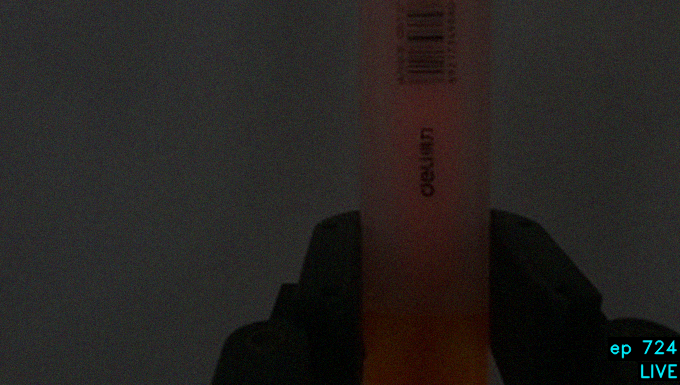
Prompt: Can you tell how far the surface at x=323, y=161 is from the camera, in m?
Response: around 0.140 m

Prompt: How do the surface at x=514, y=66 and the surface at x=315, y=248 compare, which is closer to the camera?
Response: the surface at x=315, y=248

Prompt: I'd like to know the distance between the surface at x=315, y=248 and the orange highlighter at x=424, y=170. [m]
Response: around 0.021 m

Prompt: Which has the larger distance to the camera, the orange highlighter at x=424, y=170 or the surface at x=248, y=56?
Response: the surface at x=248, y=56

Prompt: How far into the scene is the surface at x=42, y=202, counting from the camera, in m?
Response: around 0.137 m

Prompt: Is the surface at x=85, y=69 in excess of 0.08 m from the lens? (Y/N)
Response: Y

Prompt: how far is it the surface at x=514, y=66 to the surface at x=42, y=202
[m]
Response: around 0.128 m

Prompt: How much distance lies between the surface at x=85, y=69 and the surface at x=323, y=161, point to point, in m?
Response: around 0.064 m

